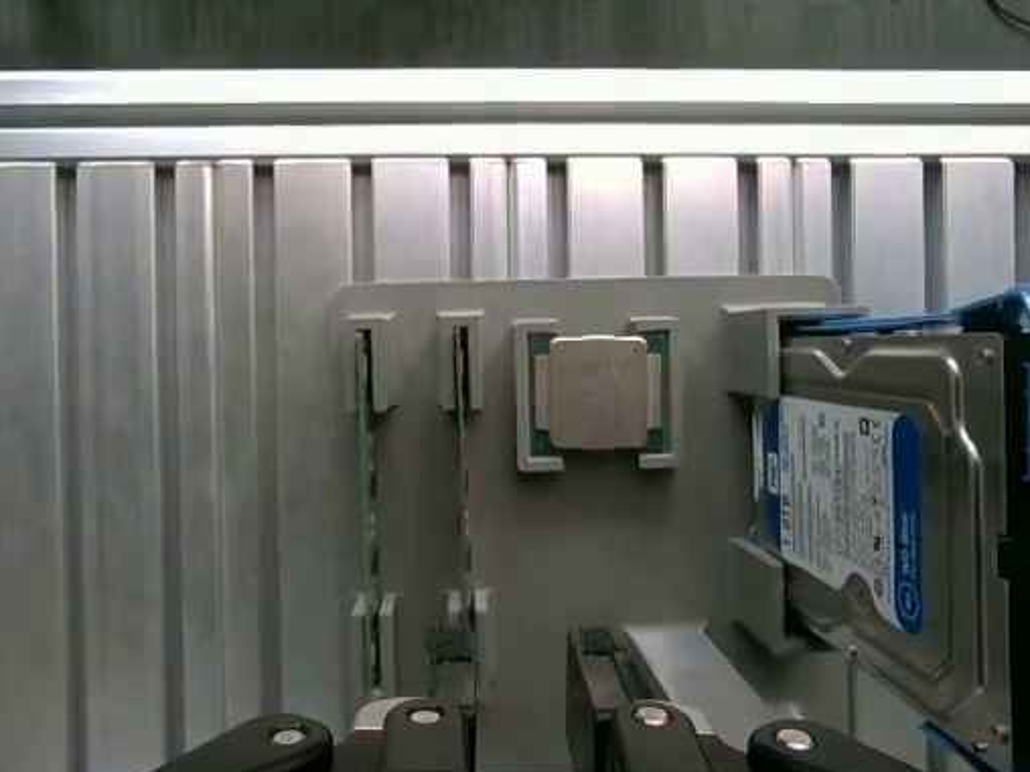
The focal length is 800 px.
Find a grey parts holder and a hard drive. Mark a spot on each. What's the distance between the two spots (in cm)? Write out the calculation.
Grey parts holder: pixel (603, 542), depth ≈ 32.1 cm
Hard drive: pixel (893, 483), depth ≈ 21.8 cm
Offset in the image plane ≈ 7.6 cm
Depth offset = 32.1 - 21.8 = 10.3 cm
Distance = √(offset in the image plane² + depth offset²) = √(7.6² + 10.3²) = 12.8 cm
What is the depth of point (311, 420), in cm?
32.2
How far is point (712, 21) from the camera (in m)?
1.192
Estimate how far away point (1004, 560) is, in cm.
17.7
